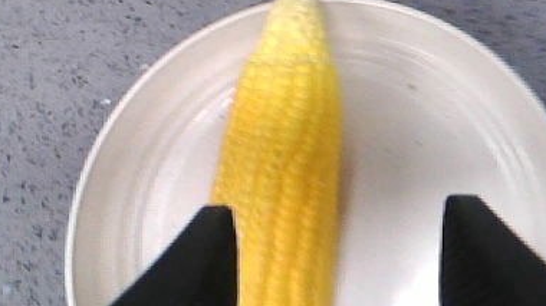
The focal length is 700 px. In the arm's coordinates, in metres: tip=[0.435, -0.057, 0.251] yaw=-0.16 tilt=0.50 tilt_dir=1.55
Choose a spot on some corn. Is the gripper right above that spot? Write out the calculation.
Corn: at (279, 187)
Spot straight below the gripper: (361, 200)
Error right in the picture: about -0.027 m
Error up in the picture: about 0.007 m
Picture right, in the arm's axes = (cos(yaw), sin(yaw)) = (cos(-0.16), sin(-0.16)) = (0.987, -0.159)
Picture up, in the arm's axes = (-sin(yaw), cos(yaw)) = (0.159, 0.987)
Move = error right * picture right + error up * picture up = -0.027 * (0.987, -0.159) + 0.007 * (0.159, 0.987) = (-0.026, 0.011) m
Target = tip + move = (0.435, -0.057) + (-0.026, 0.011) = (0.409, -0.046) m
Length of the move = sqrt((-0.026)^2 + 0.011^2) = 0.028 m
Lined up (within 0.02 m)? 0.028 >= 0.02, so no
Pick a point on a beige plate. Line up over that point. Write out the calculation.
Beige plate: at (467, 114)
Spot straight below the gripper: (361, 200)
Error right in the picture: about 0.041 m
Error up in the picture: about 0.034 m
Picture right, in the arm's axes = (cos(yaw), sin(yaw)) = (cos(-0.16), sin(-0.16)) = (0.987, -0.159)
Picture up, in the arm's axes = (-sin(yaw), cos(yaw)) = (0.159, 0.987)
Move = error right * picture right + error up * picture up = 0.041 * (0.987, -0.159) + 0.034 * (0.159, 0.987) = (0.046, 0.027) m
Target = tip + move = (0.435, -0.057) + (0.046, 0.027) = (0.481, -0.030) m
Length of the move = sqrt(0.046^2 + 0.027^2) = 0.053 m
Lined up already (within 0.02 m)? 0.053 >= 0.02, so no
